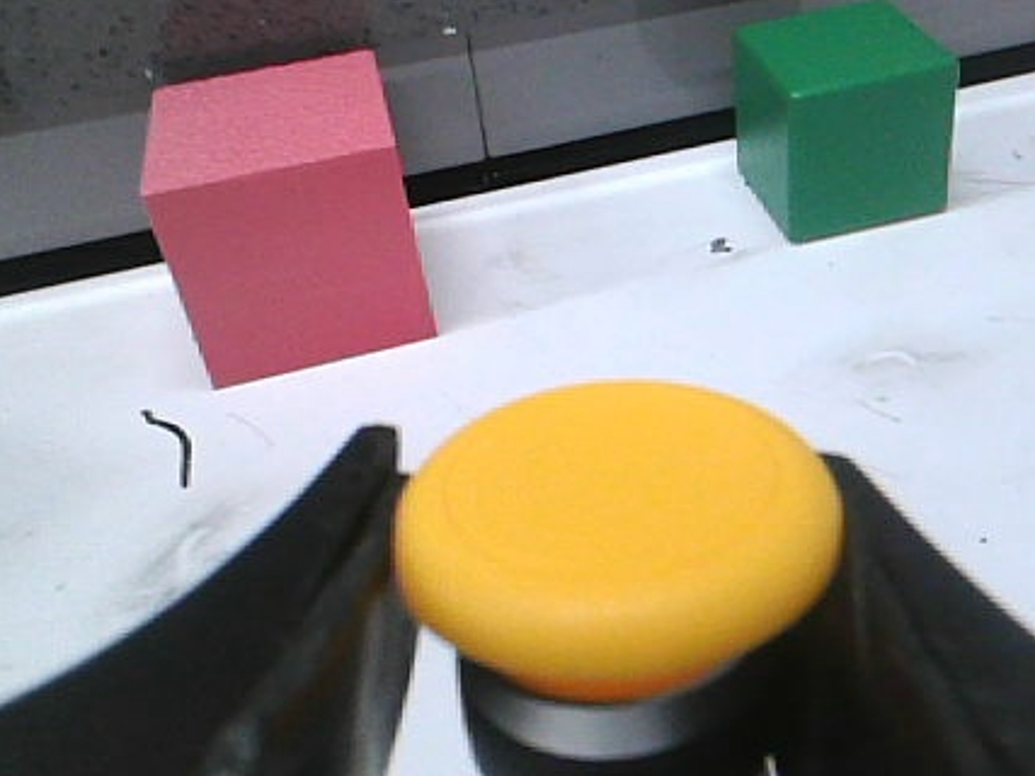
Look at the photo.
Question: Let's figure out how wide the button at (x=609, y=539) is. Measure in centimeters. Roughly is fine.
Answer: 4 centimeters

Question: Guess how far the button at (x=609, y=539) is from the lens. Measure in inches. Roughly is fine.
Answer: 4 inches

